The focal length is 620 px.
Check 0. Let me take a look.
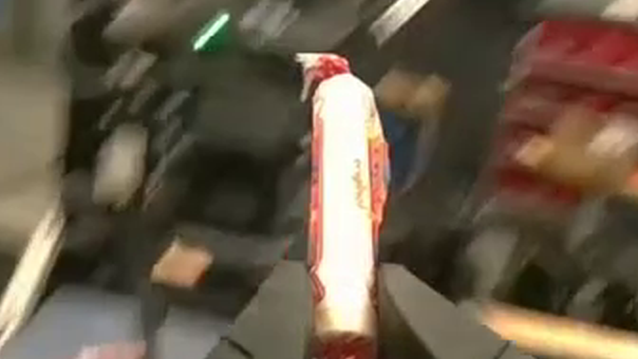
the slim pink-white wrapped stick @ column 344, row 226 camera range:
0.11 meters.
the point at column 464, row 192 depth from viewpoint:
0.59 meters.
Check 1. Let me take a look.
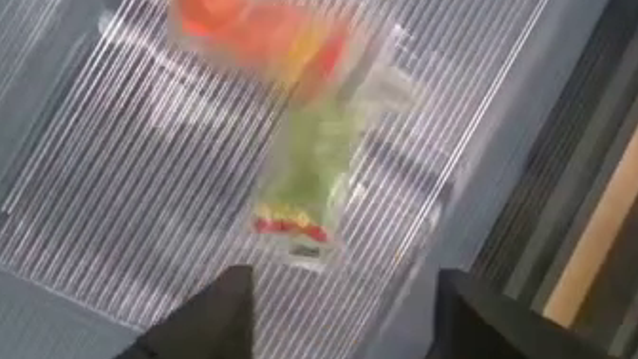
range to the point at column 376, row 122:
0.20 meters.
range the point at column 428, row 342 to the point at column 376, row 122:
0.08 meters.
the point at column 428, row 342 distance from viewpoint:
0.22 meters.
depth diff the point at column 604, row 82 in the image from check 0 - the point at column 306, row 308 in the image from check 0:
3.99 meters.
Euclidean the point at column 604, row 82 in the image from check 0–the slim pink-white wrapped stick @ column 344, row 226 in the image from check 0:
4.42 meters.
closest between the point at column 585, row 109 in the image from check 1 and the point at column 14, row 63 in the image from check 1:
The point at column 14, row 63 in the image from check 1.
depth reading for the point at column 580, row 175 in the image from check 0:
2.75 meters.
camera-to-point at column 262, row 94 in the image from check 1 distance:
0.18 meters.
